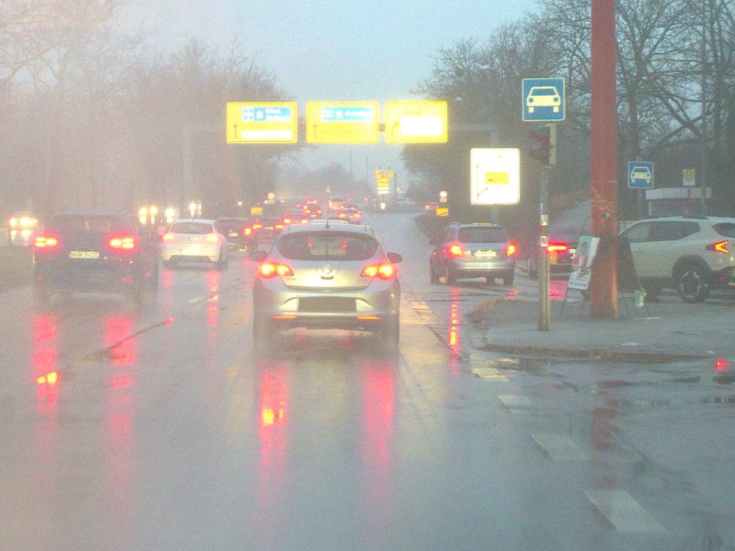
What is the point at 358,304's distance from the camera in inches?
900

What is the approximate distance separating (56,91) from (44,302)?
135ft

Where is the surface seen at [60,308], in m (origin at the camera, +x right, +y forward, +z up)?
(-5.02, 32.33, -0.54)

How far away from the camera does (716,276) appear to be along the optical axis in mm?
36428

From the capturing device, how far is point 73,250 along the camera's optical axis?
32212mm

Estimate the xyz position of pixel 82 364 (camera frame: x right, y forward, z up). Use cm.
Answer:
(-465, 3221, -144)

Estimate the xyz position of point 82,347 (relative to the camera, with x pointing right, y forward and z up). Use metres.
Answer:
(-4.66, 32.34, -1.17)

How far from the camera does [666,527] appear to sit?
10.1 meters

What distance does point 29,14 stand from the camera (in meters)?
58.9

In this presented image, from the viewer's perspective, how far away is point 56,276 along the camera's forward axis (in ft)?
107

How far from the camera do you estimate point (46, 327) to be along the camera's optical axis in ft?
105

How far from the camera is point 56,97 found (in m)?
69.8

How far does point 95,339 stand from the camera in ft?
106

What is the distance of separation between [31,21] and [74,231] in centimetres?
2831
